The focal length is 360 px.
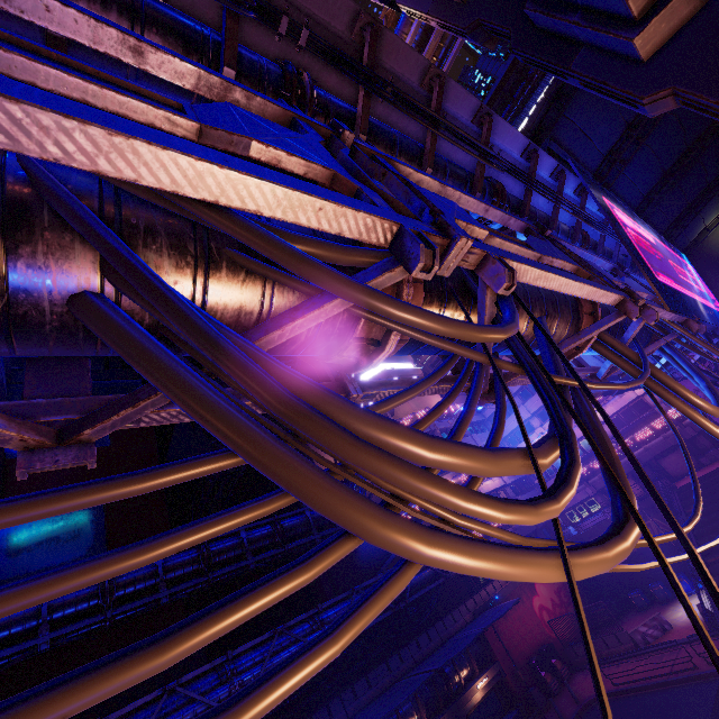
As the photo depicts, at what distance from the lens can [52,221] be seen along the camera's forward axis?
74.5 inches

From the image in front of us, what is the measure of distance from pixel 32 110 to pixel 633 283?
11.1 meters

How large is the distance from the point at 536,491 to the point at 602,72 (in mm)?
42636

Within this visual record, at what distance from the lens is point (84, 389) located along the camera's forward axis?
2672 mm

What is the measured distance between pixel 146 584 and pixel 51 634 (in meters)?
4.20

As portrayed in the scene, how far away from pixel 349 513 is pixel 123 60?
379cm

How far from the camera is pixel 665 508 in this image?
1.72m

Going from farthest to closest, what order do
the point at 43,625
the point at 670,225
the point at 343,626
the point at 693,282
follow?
the point at 43,625 → the point at 670,225 → the point at 693,282 → the point at 343,626

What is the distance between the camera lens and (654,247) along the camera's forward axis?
1094 centimetres

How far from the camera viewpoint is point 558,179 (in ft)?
30.7

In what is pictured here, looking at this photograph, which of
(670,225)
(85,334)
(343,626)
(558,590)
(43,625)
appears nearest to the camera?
(343,626)

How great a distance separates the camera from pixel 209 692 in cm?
1633

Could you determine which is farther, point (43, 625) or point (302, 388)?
point (43, 625)

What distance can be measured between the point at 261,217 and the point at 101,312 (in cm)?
131

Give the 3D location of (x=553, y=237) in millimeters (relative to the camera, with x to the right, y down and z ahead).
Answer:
(4049, -2547, 7512)

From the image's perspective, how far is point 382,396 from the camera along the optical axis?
4.37 meters

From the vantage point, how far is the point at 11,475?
94.1 ft

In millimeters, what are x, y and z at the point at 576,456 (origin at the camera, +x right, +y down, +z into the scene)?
(1424, 637, 2355)

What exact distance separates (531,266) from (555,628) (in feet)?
114

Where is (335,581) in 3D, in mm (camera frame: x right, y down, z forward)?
(-2128, 19547, 31672)

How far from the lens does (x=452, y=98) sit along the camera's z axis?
6.62 meters
